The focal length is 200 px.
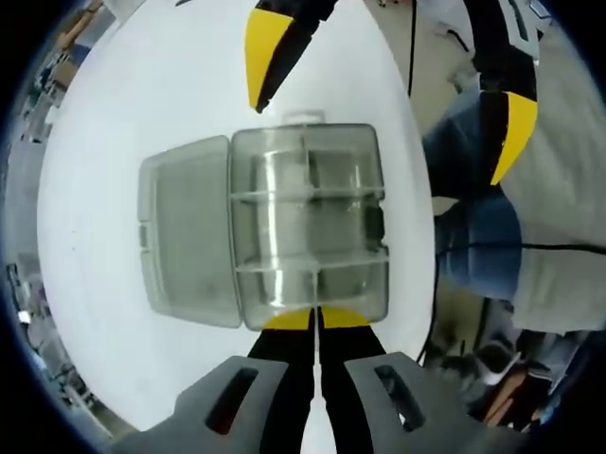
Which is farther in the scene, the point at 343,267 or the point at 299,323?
the point at 343,267

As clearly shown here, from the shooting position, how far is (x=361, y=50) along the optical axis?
0.199 metres

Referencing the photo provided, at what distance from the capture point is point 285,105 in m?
0.192

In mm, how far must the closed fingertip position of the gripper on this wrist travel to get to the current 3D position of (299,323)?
37

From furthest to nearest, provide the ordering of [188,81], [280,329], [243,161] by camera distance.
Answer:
[188,81] > [243,161] > [280,329]

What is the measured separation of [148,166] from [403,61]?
1.643 m

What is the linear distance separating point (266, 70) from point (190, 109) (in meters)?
0.193

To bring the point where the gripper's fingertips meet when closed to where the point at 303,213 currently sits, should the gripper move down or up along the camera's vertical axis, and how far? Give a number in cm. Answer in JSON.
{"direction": "up", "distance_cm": 5.7}

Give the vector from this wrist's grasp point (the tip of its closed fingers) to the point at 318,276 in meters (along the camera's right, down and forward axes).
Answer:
(0.008, 0.004, 0.064)

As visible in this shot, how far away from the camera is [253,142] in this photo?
158mm

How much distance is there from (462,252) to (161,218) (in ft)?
1.458

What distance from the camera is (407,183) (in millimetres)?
196

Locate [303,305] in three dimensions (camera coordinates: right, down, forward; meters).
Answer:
(-0.009, 0.085, 0.186)

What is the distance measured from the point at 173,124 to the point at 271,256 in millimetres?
203

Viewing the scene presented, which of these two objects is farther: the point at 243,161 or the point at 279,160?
the point at 279,160

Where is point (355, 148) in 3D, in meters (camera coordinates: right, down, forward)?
(0.043, -0.071, 0.191)

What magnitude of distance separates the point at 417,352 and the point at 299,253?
202 millimetres

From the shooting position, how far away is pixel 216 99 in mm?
188

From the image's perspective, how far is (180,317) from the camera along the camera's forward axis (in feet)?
0.490

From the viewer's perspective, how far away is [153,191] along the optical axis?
16.8 centimetres

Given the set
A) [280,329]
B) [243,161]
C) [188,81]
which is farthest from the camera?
[188,81]

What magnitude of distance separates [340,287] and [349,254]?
0.033m

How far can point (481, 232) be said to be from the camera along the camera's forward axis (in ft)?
0.758

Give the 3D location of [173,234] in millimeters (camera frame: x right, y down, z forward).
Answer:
(-146, 15, 174)

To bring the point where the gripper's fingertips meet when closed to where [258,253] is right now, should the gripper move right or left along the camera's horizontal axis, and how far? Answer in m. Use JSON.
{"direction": "left", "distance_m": 0.049}

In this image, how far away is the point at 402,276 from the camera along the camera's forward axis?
0.632 ft
